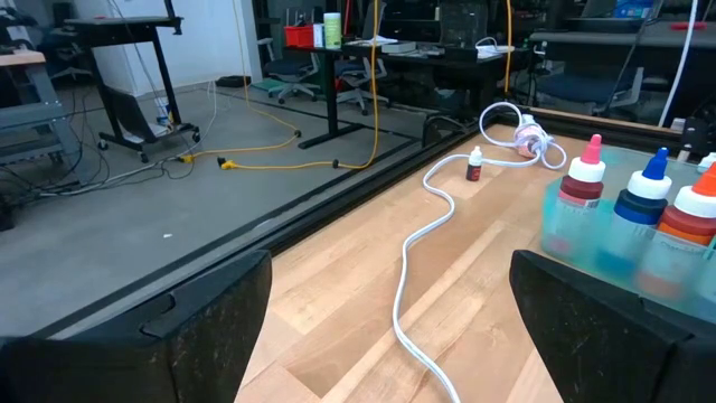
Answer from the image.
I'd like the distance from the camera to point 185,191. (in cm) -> 221.4 cm
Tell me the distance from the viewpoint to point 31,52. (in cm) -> 194.1 cm
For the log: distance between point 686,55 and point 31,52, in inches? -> 109.2 in
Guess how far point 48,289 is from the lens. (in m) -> 1.475 m
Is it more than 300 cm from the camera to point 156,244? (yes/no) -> no
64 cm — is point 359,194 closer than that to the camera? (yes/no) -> yes
